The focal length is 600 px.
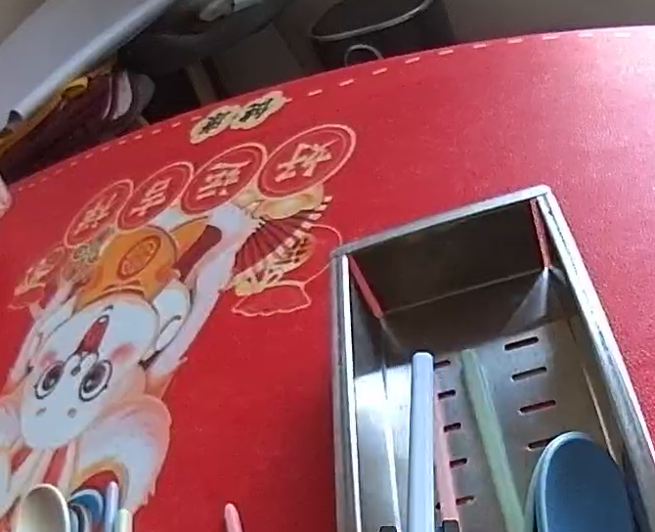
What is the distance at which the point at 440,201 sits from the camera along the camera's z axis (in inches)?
12.74

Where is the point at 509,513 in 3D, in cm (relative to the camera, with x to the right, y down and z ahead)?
(6.1, 8.3, 18.5)

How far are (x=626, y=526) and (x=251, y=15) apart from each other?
1013mm

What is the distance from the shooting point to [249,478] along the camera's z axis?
0.804ft

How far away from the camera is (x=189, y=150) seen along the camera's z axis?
52.2cm

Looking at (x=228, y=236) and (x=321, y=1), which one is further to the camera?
(x=321, y=1)

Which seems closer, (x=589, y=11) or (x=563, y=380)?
(x=563, y=380)

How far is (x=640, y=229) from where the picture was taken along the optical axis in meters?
0.25

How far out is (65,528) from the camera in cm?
25.5

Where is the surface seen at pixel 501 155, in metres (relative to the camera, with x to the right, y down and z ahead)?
(0.096, -0.066, 0.333)

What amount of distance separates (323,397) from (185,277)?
154 mm

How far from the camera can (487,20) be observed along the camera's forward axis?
110.4 cm

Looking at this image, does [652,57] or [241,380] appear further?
[652,57]

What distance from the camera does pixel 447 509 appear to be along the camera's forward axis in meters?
0.19

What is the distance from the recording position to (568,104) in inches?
13.72

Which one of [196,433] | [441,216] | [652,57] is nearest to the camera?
[441,216]

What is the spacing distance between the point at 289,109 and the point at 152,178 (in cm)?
13.2

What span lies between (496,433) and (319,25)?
1.00 m

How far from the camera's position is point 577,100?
13.69 inches

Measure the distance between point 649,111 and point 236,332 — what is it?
10.51 inches

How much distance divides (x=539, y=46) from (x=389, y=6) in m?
0.67

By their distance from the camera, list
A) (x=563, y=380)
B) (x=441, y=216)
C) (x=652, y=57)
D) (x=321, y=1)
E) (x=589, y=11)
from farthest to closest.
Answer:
(x=321, y=1) > (x=589, y=11) > (x=652, y=57) > (x=441, y=216) > (x=563, y=380)

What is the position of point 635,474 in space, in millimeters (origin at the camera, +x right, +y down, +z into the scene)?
(84, 55, 142)
